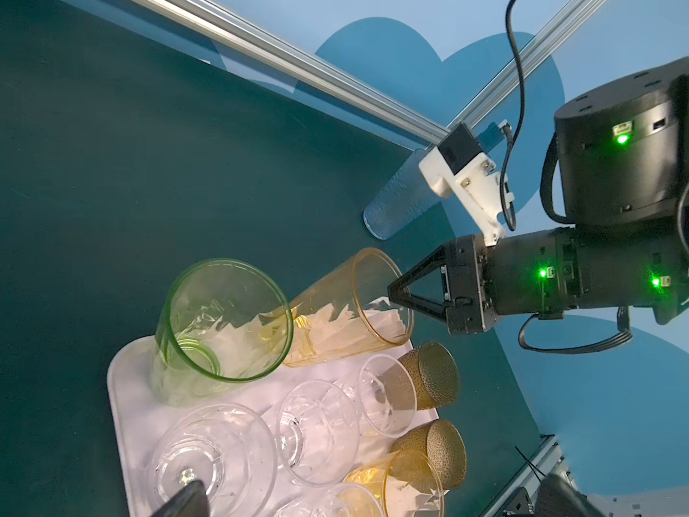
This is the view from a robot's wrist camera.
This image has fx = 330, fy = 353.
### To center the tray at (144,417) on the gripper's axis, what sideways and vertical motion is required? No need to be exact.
left 19 centimetres; down 12 centimetres

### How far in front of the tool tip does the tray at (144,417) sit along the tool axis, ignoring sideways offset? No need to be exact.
14 centimetres

